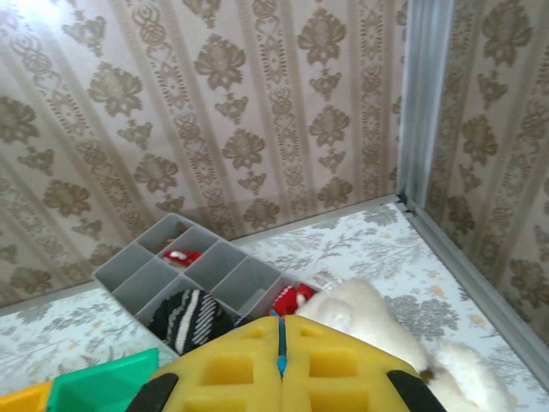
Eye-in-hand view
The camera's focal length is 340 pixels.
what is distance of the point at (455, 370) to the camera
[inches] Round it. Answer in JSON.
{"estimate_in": 11}

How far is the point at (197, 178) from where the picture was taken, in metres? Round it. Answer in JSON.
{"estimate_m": 0.54}

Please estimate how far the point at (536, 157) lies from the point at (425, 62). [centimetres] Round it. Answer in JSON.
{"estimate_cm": 20}

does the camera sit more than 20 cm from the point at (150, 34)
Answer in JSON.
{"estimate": true}

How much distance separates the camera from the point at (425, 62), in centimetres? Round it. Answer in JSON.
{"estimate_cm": 47}

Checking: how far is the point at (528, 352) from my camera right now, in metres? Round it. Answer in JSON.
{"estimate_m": 0.40}

